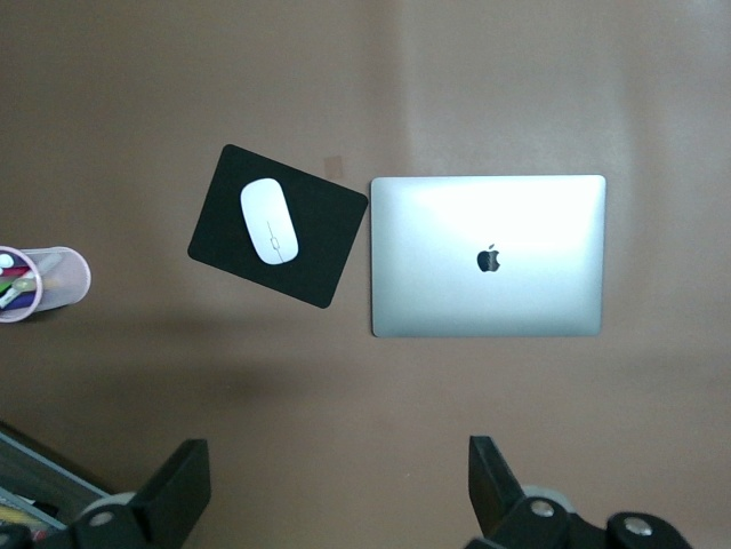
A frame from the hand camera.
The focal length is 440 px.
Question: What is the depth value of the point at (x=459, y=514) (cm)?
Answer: ~62.4 cm

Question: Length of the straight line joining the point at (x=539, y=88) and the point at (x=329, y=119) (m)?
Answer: ~0.274 m

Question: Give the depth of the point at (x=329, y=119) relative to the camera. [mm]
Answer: ~579 mm

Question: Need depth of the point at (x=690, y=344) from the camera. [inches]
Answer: ~23.2 in

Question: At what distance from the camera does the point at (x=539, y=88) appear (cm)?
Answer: ~56.5 cm

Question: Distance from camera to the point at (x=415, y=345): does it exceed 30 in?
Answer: No

